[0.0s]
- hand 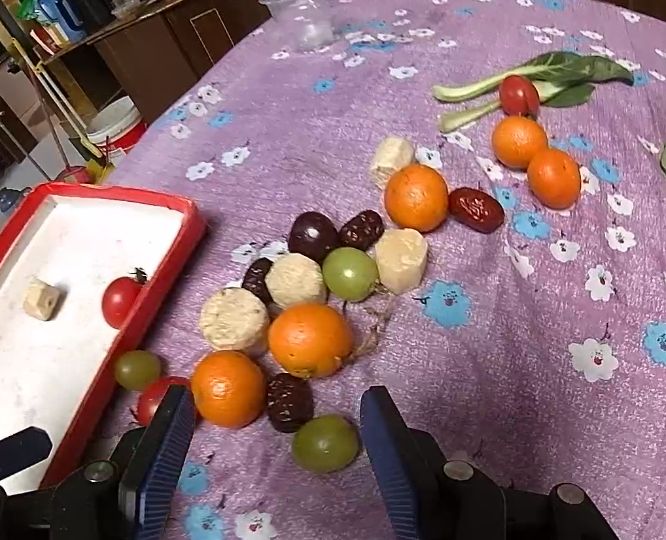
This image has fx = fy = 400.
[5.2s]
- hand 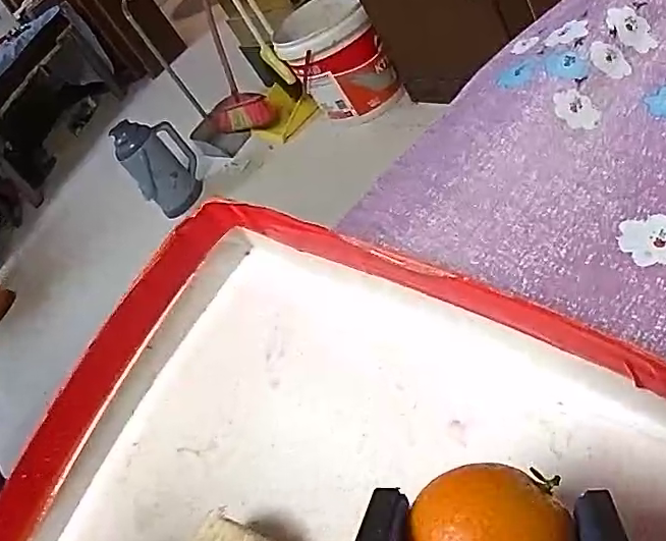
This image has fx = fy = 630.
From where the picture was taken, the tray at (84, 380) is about 8.9 inches away.
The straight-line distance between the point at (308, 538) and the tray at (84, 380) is 4.3 inches.
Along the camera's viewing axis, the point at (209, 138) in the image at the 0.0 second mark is 13.5 inches out.
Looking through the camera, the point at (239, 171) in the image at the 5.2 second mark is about 80.4 inches away.
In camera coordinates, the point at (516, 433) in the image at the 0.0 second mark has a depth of 5.8 inches.
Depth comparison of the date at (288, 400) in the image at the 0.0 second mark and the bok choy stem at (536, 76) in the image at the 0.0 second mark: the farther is the bok choy stem.
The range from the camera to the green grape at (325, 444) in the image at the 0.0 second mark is 5.9 inches.
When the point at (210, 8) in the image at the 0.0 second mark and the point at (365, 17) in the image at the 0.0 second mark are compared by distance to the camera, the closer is the point at (365, 17) in the image at the 0.0 second mark.
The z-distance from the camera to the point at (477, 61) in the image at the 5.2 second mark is 58.7 inches.
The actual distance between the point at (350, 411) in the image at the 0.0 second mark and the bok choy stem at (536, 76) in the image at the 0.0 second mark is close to 11.4 inches.
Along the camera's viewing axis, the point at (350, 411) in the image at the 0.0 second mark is 6.7 inches out.
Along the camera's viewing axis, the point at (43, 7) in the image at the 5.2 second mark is 135.2 inches out.
